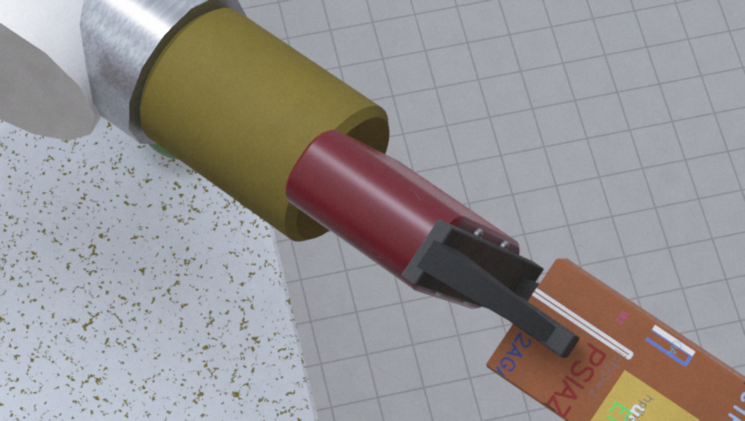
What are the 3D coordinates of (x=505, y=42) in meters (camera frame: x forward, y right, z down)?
(2.032, 0.136, -0.172)

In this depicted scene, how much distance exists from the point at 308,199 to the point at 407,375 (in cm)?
120.2

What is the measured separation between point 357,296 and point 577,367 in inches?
49.48

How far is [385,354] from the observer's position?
187.7 cm

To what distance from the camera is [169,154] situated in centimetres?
99.9

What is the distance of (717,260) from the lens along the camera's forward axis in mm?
1928

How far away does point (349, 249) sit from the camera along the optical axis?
192.4 centimetres

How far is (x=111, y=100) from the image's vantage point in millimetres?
734

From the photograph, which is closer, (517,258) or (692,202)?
(517,258)

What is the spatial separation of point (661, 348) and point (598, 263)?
1285 mm

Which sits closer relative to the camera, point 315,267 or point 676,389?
point 676,389

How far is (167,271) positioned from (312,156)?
329mm

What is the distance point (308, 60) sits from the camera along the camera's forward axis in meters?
0.729

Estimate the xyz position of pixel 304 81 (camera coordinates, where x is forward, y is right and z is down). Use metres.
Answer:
(0.712, -0.024, -0.047)

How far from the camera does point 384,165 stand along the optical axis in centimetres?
67.7

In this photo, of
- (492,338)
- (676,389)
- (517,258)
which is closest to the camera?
(676,389)

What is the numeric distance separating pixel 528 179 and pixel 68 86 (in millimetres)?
1255

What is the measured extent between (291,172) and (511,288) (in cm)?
10.5

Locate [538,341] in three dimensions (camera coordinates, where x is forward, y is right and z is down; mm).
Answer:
(641, 54, 42)

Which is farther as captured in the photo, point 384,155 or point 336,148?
point 384,155

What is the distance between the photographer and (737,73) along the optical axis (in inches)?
79.60

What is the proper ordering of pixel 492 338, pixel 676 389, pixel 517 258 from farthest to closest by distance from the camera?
1. pixel 492 338
2. pixel 517 258
3. pixel 676 389

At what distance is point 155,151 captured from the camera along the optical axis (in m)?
1.006
